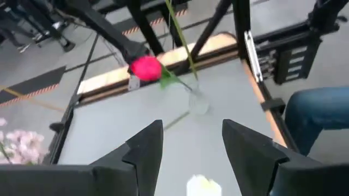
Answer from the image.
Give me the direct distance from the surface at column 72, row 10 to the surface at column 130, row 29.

251.4 cm

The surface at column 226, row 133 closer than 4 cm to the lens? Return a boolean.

False

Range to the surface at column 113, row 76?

81.4 cm

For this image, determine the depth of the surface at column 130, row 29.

279.1 cm

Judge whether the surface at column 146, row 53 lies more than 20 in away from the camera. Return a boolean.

True

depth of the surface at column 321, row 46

151.2 cm

